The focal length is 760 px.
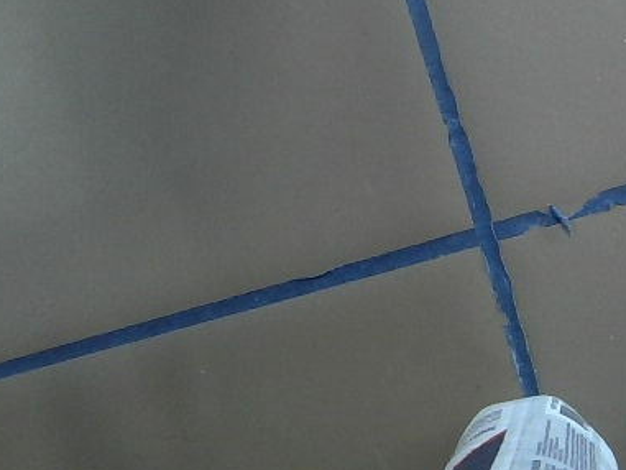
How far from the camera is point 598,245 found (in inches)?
14.70

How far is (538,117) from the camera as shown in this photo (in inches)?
15.20

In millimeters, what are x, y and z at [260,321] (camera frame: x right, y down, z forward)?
(-30, 49, 436)

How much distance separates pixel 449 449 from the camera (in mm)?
397

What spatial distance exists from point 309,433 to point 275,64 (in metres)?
0.210

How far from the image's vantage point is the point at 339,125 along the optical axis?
1.392 feet

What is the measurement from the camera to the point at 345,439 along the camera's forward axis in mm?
416

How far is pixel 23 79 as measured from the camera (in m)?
0.502

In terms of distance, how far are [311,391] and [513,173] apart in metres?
0.162

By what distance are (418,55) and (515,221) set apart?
105 mm

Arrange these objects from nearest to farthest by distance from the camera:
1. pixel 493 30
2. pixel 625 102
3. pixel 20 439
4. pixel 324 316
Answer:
pixel 625 102
pixel 493 30
pixel 324 316
pixel 20 439

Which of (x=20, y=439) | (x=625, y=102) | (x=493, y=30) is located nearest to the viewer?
(x=625, y=102)

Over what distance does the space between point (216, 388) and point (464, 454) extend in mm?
168

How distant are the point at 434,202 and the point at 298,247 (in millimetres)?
82

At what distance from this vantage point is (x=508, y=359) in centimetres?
38.7

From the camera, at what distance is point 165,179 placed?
1.516 ft

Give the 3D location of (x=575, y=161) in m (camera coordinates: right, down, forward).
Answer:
(0.133, -0.037, 0.379)

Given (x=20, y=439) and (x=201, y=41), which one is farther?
(x=20, y=439)

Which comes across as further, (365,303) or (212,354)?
(212,354)

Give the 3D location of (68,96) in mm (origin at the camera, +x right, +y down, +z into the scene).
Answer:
(-155, -89, 489)

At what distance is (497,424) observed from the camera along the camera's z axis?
1.078 feet

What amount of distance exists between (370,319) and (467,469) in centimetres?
13.1

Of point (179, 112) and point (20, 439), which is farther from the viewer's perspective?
point (20, 439)
